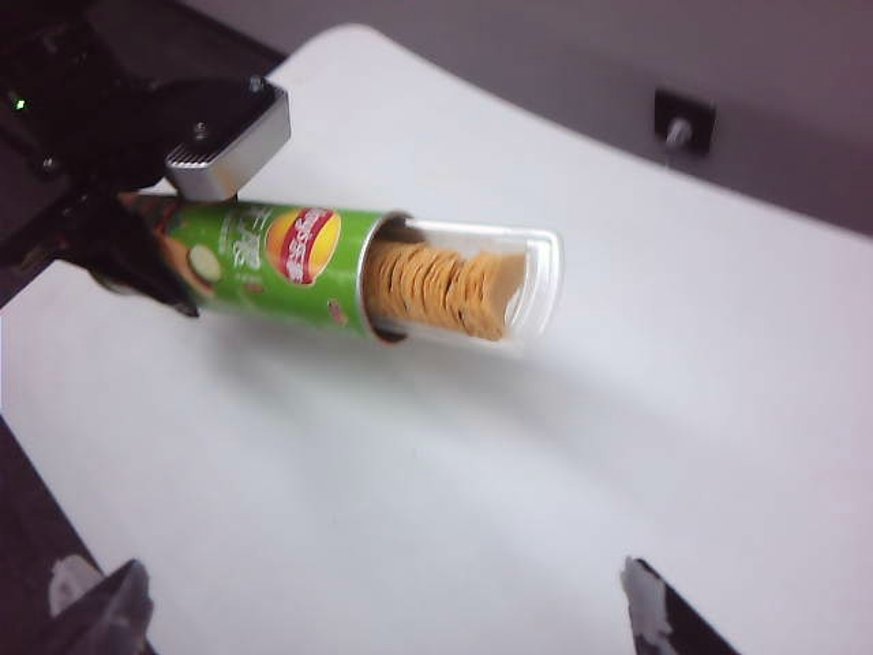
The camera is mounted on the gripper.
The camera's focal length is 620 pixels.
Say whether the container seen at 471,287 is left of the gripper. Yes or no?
no
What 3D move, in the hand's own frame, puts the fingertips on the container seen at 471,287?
right by 0.7 inches; down by 1.7 inches; forward by 6.8 inches
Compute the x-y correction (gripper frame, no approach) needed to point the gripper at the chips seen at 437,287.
right by 0.1 inches; down by 1.9 inches
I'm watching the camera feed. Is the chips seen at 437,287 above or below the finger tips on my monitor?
above
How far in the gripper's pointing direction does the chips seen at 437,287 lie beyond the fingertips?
approx. 7.1 inches
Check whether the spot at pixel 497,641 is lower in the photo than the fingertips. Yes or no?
yes
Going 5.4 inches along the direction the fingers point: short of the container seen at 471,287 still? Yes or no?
yes
